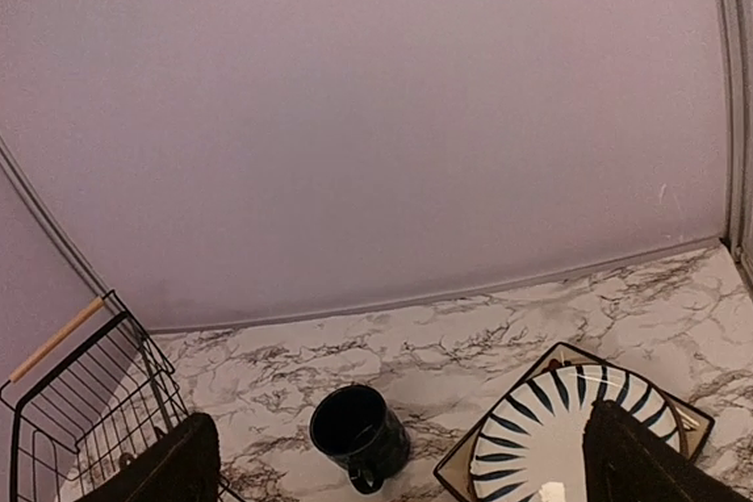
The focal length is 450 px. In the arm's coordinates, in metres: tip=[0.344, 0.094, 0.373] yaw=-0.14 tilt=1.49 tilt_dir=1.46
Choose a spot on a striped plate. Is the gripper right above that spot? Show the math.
Striped plate: at (526, 469)
Where the gripper would land: below the image
Gap right in the image ≈ 0.005 m
Gap up in the image ≈ 0.138 m
Image right, in the arm's axes = (cos(yaw), sin(yaw)) = (cos(-0.14), sin(-0.14)) = (0.990, -0.140)
Image up, in the arm's axes = (-sin(yaw), cos(yaw)) = (0.140, 0.990)
Move = gap right × image right + gap up × image up = 0.005 × (0.990, -0.140) + 0.138 × (0.140, 0.990) = (0.024, 0.136) m
Goal = tip + move = (0.344, 0.094) + (0.024, 0.136) = (0.368, 0.230) m
Length of the move = √(0.024² + 0.136²) = 0.138 m
Lined up (within 0.02 m)? 0.138 ≥ 0.02, so no
